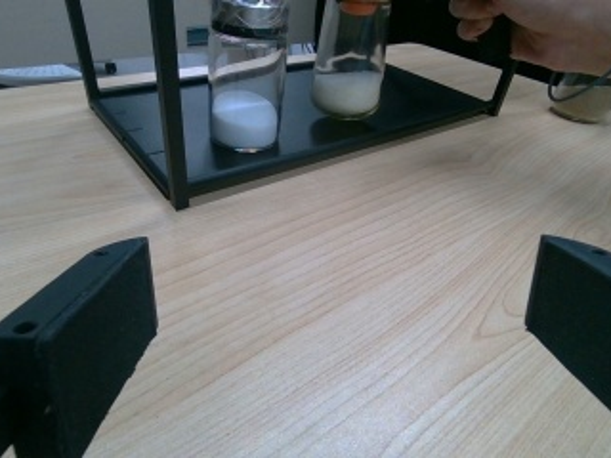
The z-distance from the camera to pixel (94, 298) is 6.9 centimeters.
The camera's distance to pixel (96, 174) comes out to 30.2 centimeters.
Between pixel (520, 310) and pixel (149, 420), the one more in the foreground is pixel (149, 420).
The direct distance between pixel (94, 298) and pixel (10, 289) works out to 18.1 centimeters.
